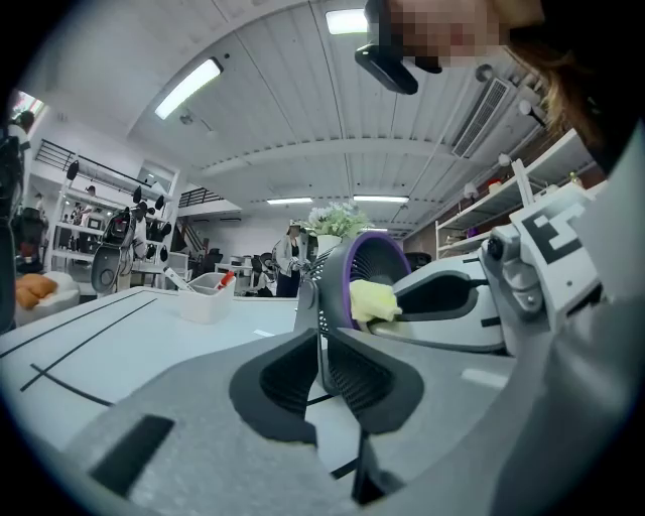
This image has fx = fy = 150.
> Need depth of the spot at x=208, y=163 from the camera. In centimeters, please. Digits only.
258.1
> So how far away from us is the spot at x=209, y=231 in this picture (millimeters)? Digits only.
4605
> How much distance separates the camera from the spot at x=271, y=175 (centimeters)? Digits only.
313.9
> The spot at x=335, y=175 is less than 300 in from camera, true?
Yes
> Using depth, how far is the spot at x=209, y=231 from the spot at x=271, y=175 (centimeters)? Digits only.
334.0
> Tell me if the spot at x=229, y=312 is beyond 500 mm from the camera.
No
